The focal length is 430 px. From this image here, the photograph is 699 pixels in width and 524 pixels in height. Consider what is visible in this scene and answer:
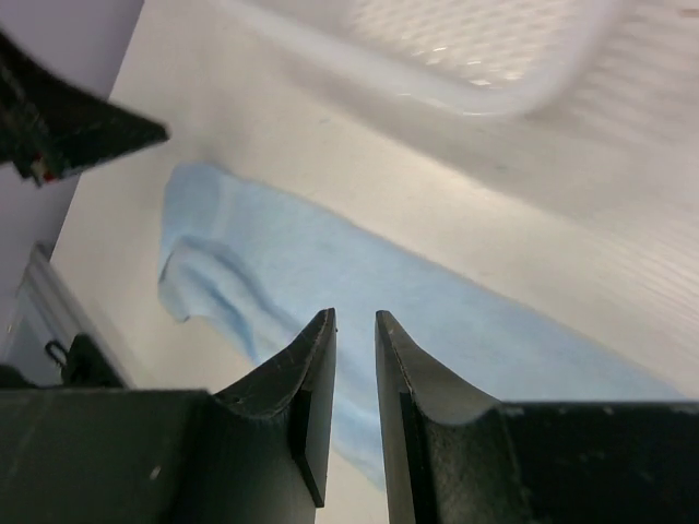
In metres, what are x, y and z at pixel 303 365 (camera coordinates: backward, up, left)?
(-0.094, -0.021, 0.012)

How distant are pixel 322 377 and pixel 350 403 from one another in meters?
0.253

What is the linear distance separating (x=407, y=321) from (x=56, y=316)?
1.742 feet

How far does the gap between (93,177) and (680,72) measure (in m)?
0.625

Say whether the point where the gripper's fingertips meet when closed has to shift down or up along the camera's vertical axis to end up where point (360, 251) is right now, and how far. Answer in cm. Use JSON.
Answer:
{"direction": "up", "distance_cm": 3.1}

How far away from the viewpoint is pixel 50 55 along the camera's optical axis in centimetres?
52.1

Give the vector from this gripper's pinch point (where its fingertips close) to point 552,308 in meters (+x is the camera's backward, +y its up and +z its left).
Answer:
(-0.109, -0.006, -0.119)

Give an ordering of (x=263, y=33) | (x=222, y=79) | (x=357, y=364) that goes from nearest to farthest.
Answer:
1. (x=357, y=364)
2. (x=263, y=33)
3. (x=222, y=79)

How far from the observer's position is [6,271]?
621 mm

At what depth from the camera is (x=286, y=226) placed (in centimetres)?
37.3

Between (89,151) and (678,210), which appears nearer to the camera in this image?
(678,210)

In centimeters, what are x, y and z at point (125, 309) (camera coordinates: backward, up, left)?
(-50.1, -4.8, 27.4)

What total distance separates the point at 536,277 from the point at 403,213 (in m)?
0.104

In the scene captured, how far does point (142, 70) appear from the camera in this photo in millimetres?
523

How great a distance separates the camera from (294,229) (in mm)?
368

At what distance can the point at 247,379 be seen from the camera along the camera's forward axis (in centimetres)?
8.5

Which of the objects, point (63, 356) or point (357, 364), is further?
point (63, 356)

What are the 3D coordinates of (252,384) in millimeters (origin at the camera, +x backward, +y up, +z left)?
(-83, -23, 20)

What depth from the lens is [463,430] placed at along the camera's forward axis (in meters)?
0.038

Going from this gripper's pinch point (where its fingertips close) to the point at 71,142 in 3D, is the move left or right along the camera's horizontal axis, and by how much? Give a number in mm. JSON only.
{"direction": "left", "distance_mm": 189}

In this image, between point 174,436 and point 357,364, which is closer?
point 174,436

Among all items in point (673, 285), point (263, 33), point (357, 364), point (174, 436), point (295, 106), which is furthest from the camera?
point (263, 33)

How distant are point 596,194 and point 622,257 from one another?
1.54 inches

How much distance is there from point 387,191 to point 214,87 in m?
0.247

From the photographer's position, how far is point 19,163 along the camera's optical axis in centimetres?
27.5

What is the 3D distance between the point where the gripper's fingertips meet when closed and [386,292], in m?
0.170

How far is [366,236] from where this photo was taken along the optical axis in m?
0.331
